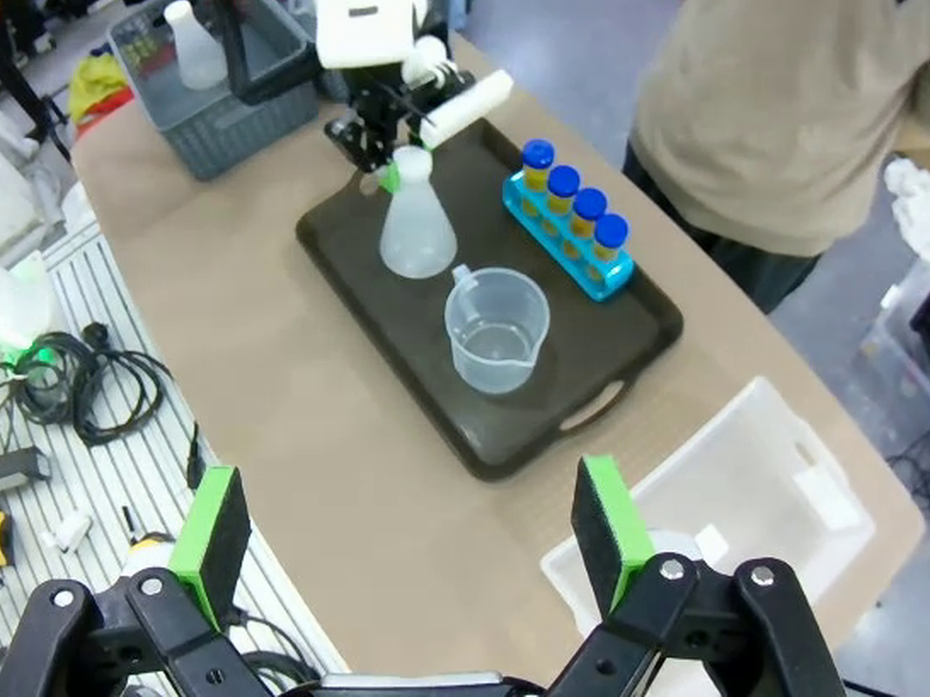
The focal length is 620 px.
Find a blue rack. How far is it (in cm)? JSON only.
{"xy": [614, 271], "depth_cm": 62.5}
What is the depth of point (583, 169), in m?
0.76
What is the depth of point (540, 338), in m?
0.55
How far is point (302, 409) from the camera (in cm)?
66.5
